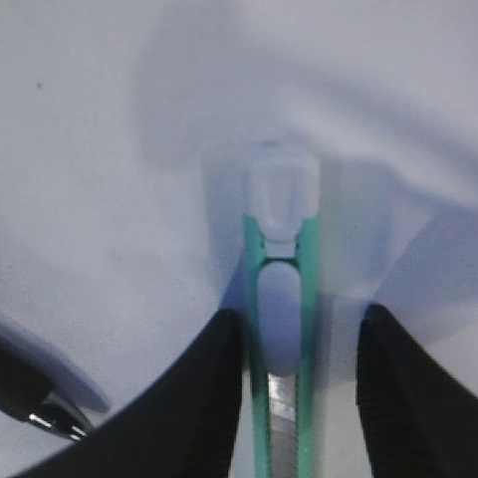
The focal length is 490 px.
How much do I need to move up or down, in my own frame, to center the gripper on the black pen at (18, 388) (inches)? down: 0.5
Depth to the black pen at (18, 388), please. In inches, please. 4.7
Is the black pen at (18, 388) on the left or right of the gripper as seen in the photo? left
